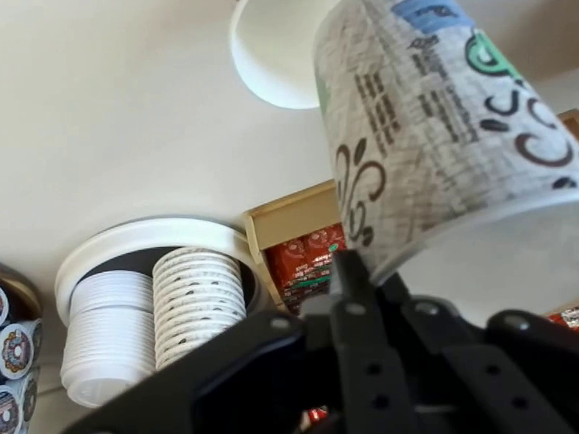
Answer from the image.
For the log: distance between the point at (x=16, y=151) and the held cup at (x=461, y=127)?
386 mm.
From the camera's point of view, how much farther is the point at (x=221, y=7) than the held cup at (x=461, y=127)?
225 mm.
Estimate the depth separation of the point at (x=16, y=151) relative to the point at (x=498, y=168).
289 mm.
